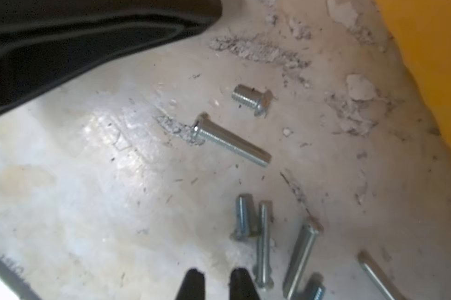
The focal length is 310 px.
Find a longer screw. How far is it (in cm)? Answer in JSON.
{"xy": [312, 230], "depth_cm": 12.4}
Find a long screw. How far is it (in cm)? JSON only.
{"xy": [380, 280], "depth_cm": 12.9}
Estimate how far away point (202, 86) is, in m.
0.123
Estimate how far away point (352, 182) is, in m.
0.127
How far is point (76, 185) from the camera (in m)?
0.127
